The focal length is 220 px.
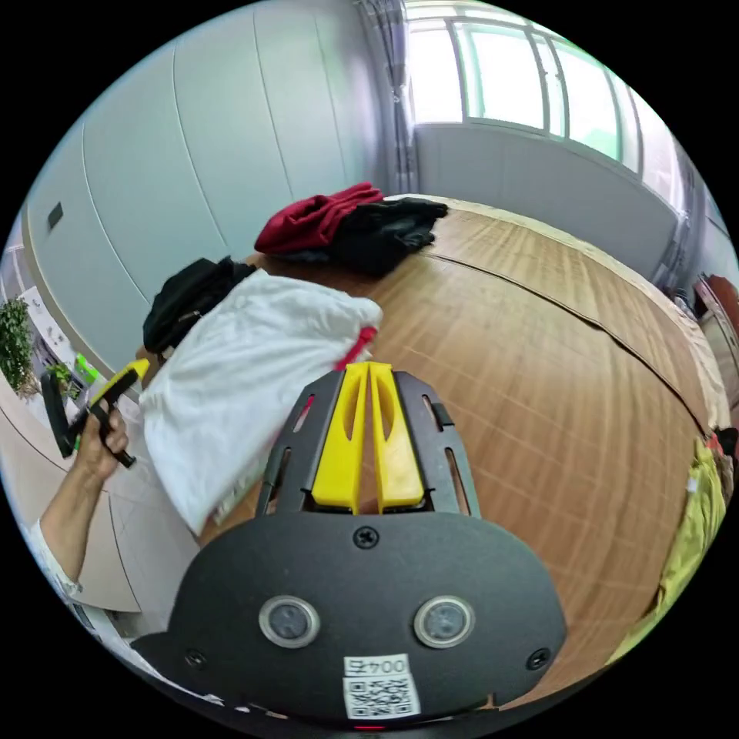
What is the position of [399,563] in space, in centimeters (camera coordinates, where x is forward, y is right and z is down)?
(3.9, 0.7, 4.4)

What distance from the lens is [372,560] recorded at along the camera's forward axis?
4.0 cm

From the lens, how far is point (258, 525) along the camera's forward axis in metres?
0.04

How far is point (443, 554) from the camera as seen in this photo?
40mm

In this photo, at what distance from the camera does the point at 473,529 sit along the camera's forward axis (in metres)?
0.04

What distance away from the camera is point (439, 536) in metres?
0.04

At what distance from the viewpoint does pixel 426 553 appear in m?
0.04

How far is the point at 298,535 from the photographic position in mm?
44

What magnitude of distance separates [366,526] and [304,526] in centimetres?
1.6

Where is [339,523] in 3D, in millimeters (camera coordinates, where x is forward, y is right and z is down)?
(48, -8, 38)

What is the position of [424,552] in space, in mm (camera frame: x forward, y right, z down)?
(41, 13, 42)

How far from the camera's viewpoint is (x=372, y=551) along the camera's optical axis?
1.66 inches

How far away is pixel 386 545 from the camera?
0.142ft
